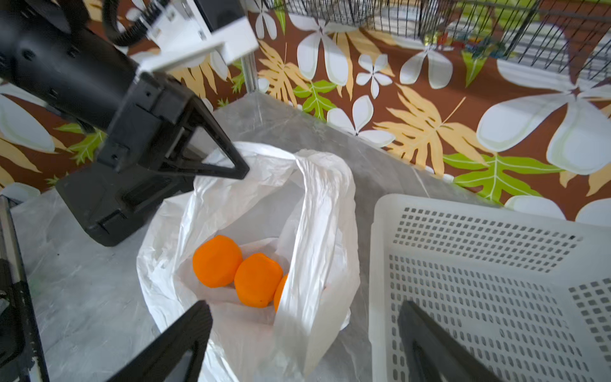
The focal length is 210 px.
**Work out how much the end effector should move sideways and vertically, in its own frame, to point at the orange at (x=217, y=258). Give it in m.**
The alignment correction needed for the orange at (x=217, y=258) in the gripper frame is 0.140 metres to the left and 0.154 metres down.

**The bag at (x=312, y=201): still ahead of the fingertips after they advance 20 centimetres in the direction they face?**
no

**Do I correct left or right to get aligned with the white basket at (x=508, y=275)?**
Hmm, right.

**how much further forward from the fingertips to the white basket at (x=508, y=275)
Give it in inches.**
About 8.0 inches, forward only.

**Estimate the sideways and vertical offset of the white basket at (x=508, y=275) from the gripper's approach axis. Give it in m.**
The gripper should go 0.342 metres to the right and 0.192 metres down.

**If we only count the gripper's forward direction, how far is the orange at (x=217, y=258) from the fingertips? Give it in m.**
The orange at (x=217, y=258): 0.197 metres.

